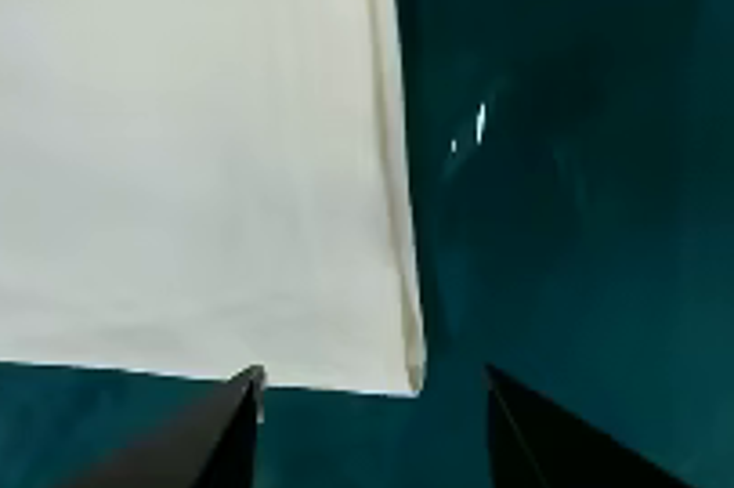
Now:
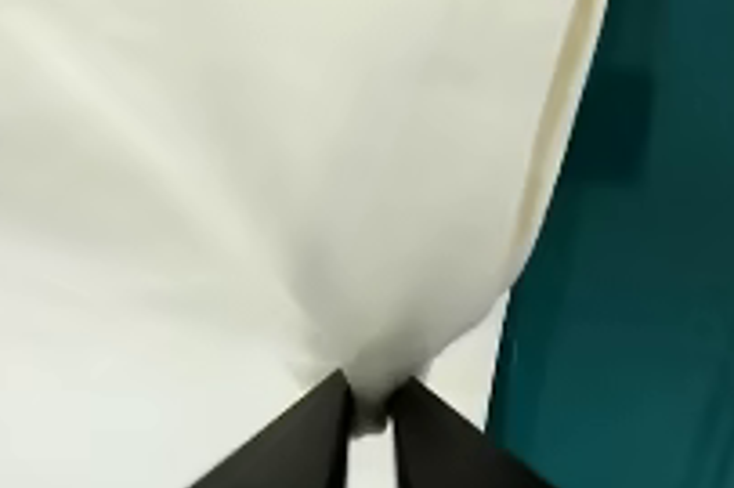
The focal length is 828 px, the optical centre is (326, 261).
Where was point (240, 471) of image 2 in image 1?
on the gripper
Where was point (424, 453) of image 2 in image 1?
on the gripper
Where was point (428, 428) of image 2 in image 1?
on the gripper
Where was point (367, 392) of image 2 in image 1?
on the gripper
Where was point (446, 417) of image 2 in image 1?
on the gripper
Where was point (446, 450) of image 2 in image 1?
on the gripper
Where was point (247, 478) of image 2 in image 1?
on the gripper
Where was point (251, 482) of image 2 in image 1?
on the gripper
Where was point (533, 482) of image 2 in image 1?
on the gripper
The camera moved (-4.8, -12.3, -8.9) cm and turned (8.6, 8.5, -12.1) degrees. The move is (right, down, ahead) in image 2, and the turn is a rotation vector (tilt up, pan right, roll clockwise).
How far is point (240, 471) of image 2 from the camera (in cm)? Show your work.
Same point in image 1: it moves with the camera, so can't triangulate
Estimated depth ≈ 11.9 cm
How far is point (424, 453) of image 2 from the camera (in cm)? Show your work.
Same point in image 1: it moves with the camera, so can't triangulate
Estimated depth ≈ 13.4 cm
